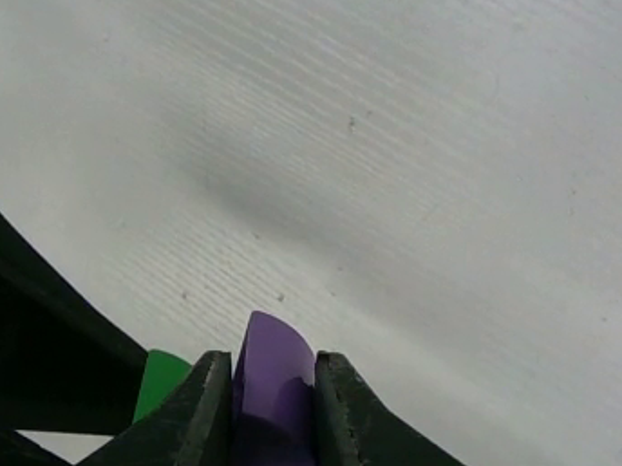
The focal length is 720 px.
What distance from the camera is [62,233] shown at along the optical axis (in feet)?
0.943

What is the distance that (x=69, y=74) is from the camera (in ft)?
0.908

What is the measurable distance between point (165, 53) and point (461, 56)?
10.7cm

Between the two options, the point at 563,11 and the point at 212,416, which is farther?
the point at 563,11

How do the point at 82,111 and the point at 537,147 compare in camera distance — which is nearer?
the point at 537,147

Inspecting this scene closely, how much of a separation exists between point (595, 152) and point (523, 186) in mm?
24

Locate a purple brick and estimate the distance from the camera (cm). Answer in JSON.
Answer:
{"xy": [275, 461], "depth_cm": 13.1}

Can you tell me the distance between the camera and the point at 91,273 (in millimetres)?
286

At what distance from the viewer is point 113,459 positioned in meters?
0.085

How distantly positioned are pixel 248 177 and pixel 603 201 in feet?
0.395

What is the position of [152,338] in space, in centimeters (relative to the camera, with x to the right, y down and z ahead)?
(-6.4, 4.3, 28.3)

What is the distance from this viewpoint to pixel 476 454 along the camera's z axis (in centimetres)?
25.4

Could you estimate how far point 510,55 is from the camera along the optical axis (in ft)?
0.766

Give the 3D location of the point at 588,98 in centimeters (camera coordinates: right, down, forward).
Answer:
(8.7, -4.2, 22.9)

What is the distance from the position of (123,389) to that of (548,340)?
0.477 feet

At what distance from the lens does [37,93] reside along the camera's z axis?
28.1 centimetres

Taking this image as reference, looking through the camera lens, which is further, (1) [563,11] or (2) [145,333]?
(2) [145,333]

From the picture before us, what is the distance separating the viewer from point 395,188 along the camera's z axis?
0.817ft
